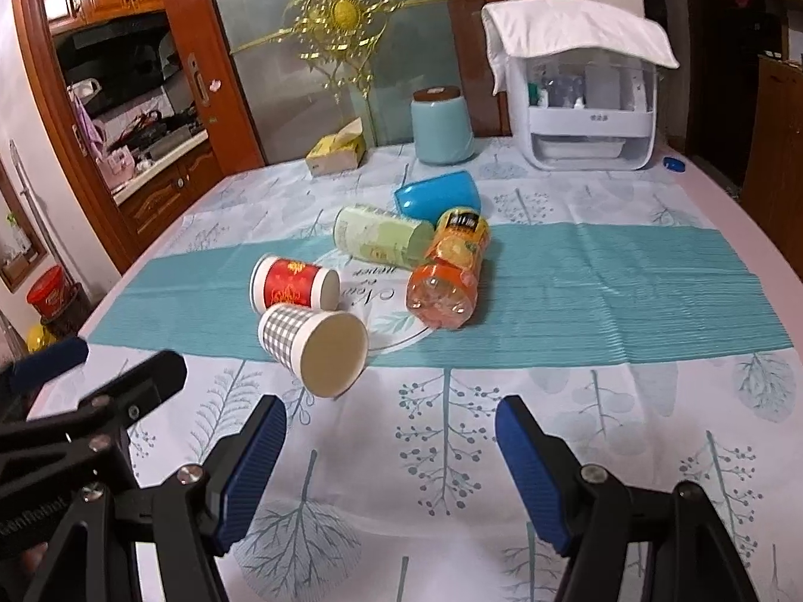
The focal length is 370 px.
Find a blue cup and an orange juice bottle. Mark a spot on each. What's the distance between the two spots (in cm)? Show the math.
Blue cup: pixel (424, 201), depth ≈ 43.9 cm
Orange juice bottle: pixel (443, 284), depth ≈ 30.6 cm
Offset in the image plane ≈ 11.1 cm
Depth offset = 43.9 − 30.6 = 13.3 cm
Distance = √(offset in the image plane² + depth offset²) = √(11.1² + 13.3²) = 17.3 cm
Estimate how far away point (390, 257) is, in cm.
39.6
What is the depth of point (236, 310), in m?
0.425
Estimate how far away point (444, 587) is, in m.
0.177
